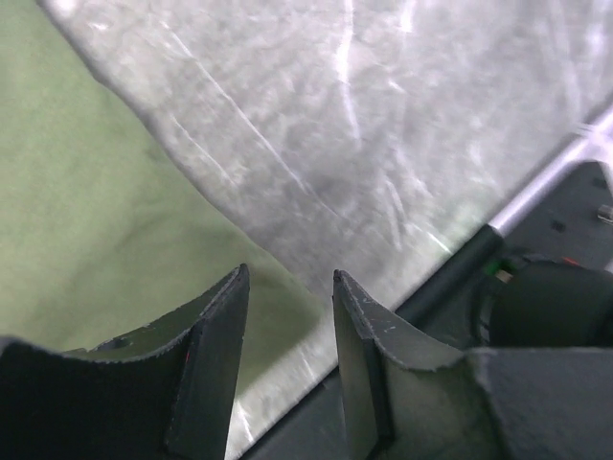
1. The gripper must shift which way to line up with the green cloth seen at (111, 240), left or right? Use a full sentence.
The side of the gripper that the green cloth seen at (111, 240) is on is the left.
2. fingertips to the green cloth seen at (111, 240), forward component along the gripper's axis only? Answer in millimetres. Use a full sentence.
To be level with the green cloth seen at (111, 240), the gripper must still advance 10 millimetres.
